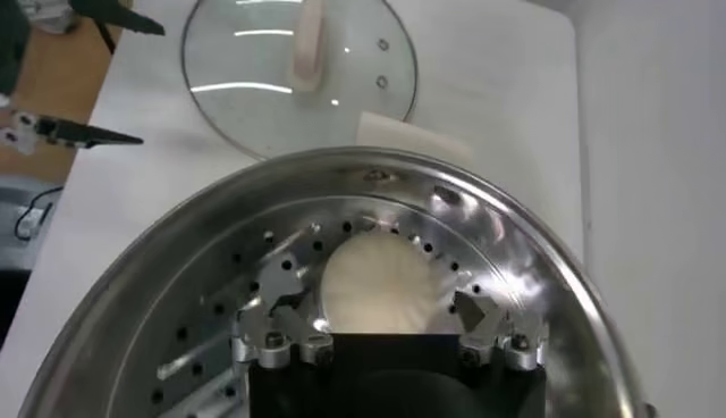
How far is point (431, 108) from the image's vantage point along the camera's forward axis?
47.6 cm

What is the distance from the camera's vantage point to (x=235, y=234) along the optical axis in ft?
0.772

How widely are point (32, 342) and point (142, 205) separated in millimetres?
151

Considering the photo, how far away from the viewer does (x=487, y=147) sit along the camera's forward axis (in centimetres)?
48.1

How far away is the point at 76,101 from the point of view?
1080 mm

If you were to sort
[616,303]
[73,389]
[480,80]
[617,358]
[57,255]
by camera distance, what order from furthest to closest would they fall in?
[480,80]
[616,303]
[57,255]
[617,358]
[73,389]

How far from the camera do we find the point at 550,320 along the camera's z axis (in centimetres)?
23.0

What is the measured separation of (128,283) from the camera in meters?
0.167

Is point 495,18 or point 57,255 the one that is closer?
point 57,255

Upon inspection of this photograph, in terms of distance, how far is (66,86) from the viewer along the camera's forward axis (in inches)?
42.69

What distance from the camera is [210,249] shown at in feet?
0.744

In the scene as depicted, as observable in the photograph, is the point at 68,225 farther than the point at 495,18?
No

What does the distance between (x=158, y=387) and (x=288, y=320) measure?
0.112 meters

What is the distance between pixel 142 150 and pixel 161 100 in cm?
6.2

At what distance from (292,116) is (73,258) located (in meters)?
0.263

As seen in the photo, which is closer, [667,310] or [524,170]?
[667,310]

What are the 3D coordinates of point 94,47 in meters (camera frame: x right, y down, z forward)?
(-0.839, -0.502, 1.133)

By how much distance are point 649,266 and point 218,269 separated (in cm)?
42.7

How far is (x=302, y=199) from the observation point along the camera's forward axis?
9.57 inches

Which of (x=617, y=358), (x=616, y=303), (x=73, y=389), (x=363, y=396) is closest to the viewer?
(x=363, y=396)

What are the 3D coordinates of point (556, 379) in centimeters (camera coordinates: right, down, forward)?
(11.8, 10.5, 22.9)

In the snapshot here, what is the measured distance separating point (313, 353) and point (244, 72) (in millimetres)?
388

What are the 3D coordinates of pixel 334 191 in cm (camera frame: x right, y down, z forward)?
(-2.1, -1.2, 24.2)
